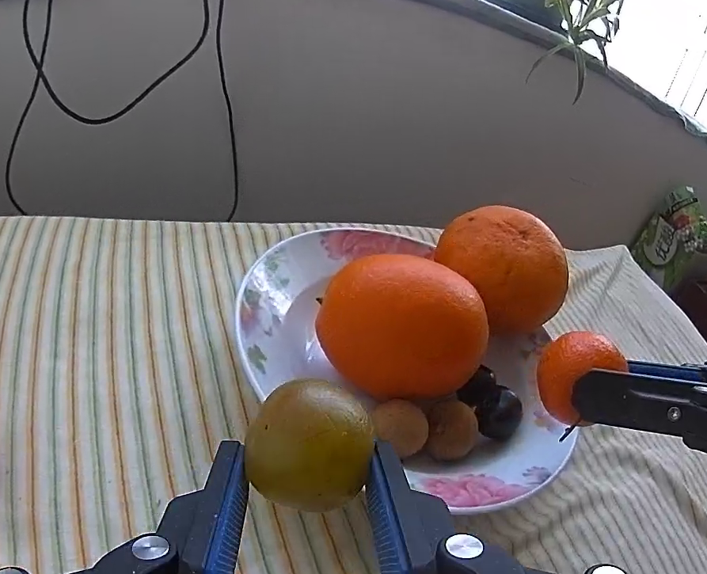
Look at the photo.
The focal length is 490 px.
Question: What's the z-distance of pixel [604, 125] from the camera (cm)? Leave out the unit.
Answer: 60.6

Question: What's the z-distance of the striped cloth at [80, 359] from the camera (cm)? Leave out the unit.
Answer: 19.1

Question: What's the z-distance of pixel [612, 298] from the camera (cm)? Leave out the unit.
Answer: 39.0

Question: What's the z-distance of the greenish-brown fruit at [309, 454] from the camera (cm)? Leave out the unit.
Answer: 9.2

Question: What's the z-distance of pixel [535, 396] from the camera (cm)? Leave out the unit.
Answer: 23.2

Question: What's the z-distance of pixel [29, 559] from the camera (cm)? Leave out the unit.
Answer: 11.8

